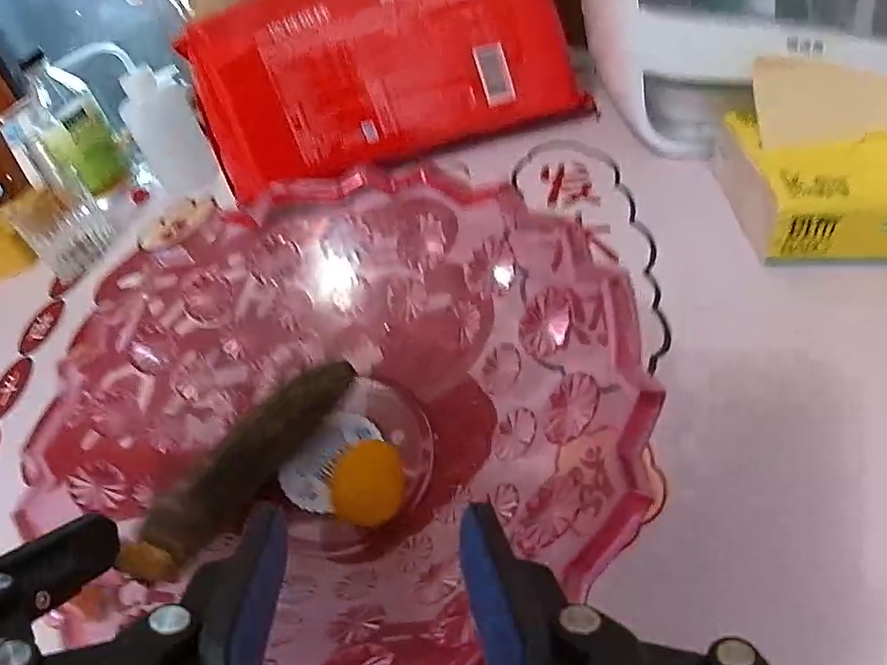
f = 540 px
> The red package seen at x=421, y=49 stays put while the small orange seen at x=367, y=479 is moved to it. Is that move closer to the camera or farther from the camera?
farther
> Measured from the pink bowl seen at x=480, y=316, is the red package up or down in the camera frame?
up
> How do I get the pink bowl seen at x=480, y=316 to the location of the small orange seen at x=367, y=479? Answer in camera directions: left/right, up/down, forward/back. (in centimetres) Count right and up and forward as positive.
[-5.3, -7.0, -4.1]
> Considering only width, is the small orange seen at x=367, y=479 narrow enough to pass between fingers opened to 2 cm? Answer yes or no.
No
